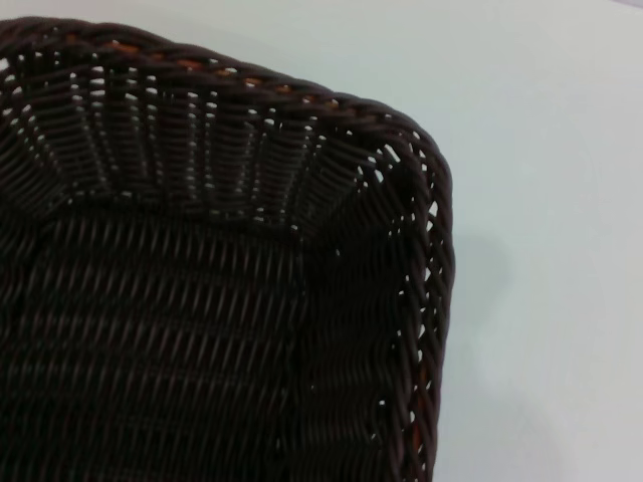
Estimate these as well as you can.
Order the spot at pixel (x=455, y=306) and the spot at pixel (x=293, y=131) by distance to the camera: which is closest?
spot at pixel (x=293, y=131)
Order the black basket at (x=201, y=261) and the spot at pixel (x=443, y=282) by distance to the camera: which is closest?
spot at pixel (x=443, y=282)
Order the spot at pixel (x=111, y=270) and the spot at pixel (x=247, y=100) by distance to the camera: which is closest?
spot at pixel (x=247, y=100)
Order the spot at pixel (x=625, y=293) and the spot at pixel (x=362, y=253) by distance to the camera: which is closest?
spot at pixel (x=362, y=253)
distance from the spot at pixel (x=111, y=270) to the black basket at (x=201, y=261)? Measure in centimeters. Number only.
4.3
